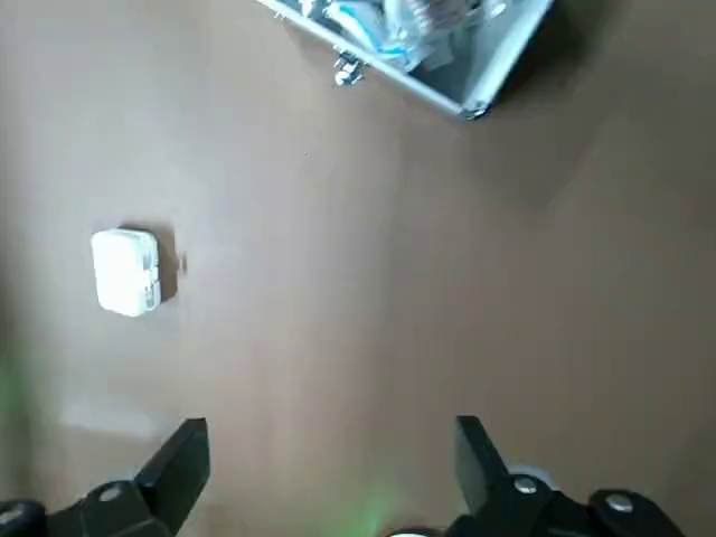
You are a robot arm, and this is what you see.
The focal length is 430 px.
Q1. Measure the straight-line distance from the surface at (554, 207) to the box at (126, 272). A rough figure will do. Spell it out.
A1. Twenty-one inches

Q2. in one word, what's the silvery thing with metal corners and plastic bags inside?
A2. case

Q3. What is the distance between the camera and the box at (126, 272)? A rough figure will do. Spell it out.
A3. Twenty-two inches

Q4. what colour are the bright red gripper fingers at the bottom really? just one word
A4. black

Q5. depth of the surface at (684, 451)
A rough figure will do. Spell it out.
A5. Twenty-two inches

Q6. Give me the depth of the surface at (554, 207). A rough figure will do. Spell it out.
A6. Nineteen inches

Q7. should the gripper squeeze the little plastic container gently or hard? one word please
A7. gently

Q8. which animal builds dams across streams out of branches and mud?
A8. a beaver does

